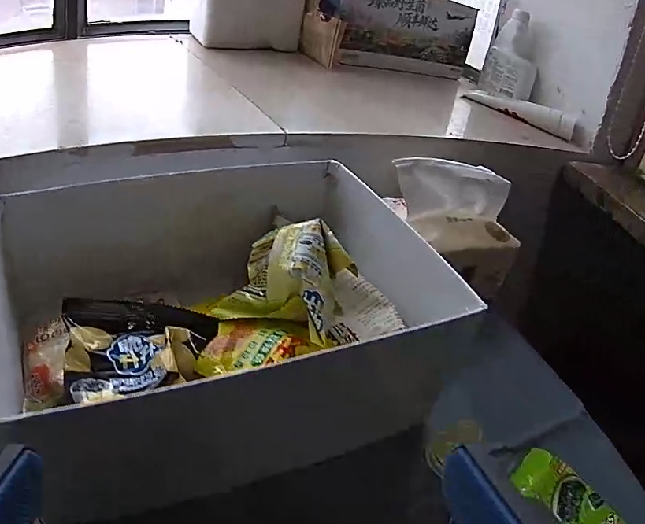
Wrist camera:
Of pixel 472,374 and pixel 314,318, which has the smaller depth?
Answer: pixel 314,318
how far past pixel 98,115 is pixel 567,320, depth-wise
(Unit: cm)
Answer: 62.5
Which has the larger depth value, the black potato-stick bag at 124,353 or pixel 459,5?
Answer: pixel 459,5
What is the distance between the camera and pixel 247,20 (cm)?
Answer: 70.4
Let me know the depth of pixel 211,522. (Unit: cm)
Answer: 25.8
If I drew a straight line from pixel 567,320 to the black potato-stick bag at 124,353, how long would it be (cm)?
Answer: 104.3
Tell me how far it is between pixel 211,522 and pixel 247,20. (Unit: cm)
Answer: 70.9
